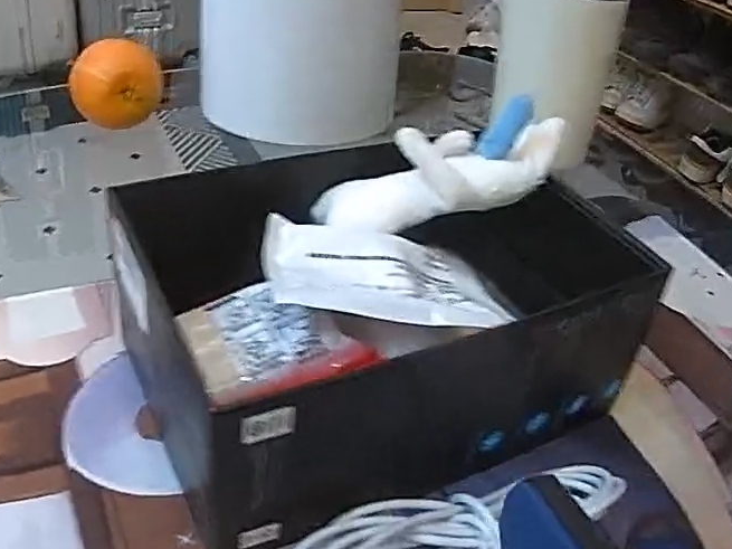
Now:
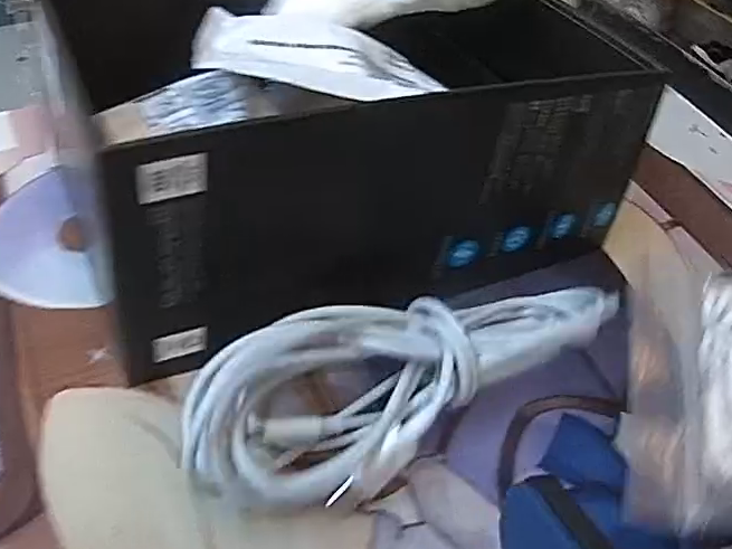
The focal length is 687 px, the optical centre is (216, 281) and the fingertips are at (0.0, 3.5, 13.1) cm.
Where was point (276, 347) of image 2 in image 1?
[346, 546]
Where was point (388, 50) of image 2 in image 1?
[426, 251]
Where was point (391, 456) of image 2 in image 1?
out of view
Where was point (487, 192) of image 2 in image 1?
[515, 400]
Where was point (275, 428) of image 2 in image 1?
out of view
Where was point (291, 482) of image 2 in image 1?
out of view
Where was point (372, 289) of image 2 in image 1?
[416, 477]
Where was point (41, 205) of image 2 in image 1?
[117, 392]
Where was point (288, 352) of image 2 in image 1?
out of view
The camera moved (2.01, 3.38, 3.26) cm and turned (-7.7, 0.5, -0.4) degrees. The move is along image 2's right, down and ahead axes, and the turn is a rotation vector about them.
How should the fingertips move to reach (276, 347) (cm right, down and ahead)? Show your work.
In image 1: (346, 546)
Lens distortion: too large to triangulate
Depth ≈ 15.4 cm
Right of the camera = (x − centre x) × depth / focal length = (276 − 216) × 15.4 / 687 = 1.3 cm
Down from the camera = (y − centre y) × depth / focal length = (347 − 281) × 15.4 / 687 = 1.5 cm
Offset = (right, down, depth) − fingertips = (1.3, 1.5, 15.4) − (0.0, 3.5, 13.1) = (1.3, -2.0, 2.3) cm
Between the fingers? no
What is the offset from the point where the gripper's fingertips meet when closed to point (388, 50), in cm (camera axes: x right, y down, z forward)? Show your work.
In image 1: (426, 251)
Lens distortion: too large to triangulate
Depth ≈ 22.2 cm
Right of the camera ≈ 5.9 cm
Down from the camera ≈ -7.9 cm
Offset = (right, down, depth) − fingertips = (5.9, -7.9, 22.2) − (0.0, 3.5, 13.1) = (5.9, -11.4, 9.1) cm
Between the fingers? no
